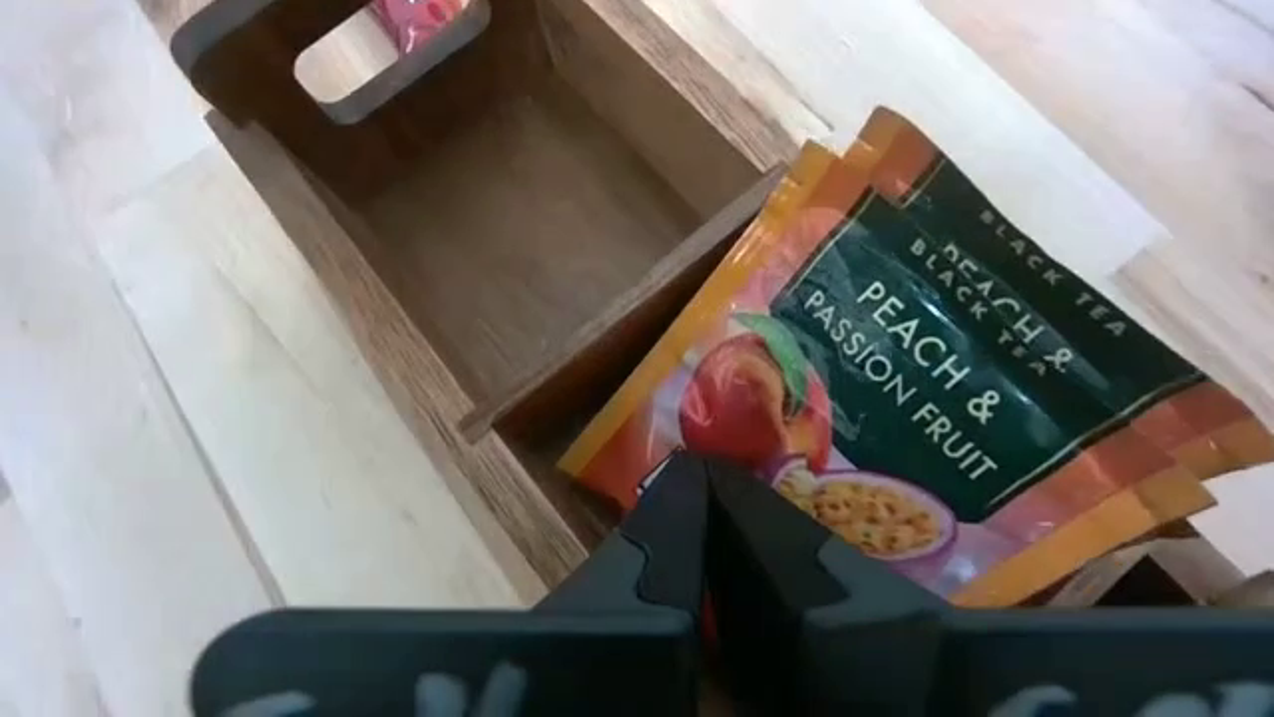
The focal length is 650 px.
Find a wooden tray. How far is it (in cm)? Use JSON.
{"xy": [514, 198], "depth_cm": 16.2}
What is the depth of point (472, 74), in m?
0.150
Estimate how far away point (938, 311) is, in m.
0.090
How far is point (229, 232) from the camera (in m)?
0.169
